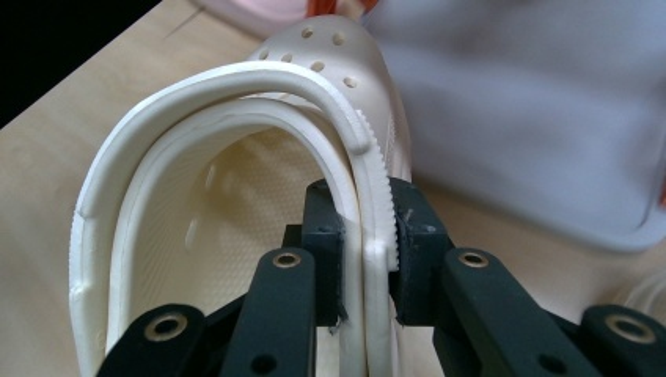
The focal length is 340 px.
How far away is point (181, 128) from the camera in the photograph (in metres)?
0.10

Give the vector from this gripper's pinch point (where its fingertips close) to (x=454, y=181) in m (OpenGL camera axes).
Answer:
(0.066, 0.011, -0.097)

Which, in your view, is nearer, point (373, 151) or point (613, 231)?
point (373, 151)

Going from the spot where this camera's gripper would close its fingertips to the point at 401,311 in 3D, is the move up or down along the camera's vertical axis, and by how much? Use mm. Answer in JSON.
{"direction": "down", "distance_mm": 22}

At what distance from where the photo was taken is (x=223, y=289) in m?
0.17

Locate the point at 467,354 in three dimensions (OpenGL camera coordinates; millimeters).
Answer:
(26, -32, -66)

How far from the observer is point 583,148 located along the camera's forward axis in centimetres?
20.0

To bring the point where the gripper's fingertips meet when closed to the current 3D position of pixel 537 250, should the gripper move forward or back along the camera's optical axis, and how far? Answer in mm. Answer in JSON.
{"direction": "forward", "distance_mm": 74}

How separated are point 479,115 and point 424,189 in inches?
2.53

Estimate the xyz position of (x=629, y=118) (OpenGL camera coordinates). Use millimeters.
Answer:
(178, 42, -204)

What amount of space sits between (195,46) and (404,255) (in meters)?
0.36

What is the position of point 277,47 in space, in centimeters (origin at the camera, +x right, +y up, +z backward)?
(-2.8, 7.3, -17.6)

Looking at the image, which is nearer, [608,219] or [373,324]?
[373,324]

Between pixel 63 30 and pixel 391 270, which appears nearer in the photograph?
pixel 391 270

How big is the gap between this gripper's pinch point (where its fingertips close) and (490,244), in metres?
0.12

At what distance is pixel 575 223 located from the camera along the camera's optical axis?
17.9cm

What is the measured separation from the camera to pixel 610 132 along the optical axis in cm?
20.1

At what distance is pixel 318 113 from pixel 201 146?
4.2cm

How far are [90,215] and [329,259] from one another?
0.07 meters

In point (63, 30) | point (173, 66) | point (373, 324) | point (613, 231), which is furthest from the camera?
point (63, 30)

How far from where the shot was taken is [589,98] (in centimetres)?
21.7

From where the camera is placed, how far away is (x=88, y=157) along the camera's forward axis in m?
0.30

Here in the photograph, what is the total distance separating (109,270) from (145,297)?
0.055ft

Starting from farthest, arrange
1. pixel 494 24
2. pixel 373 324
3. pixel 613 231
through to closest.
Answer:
pixel 494 24
pixel 613 231
pixel 373 324

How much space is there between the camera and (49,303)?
0.24 meters

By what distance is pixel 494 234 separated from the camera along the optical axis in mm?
196

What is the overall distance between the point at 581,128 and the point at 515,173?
52mm
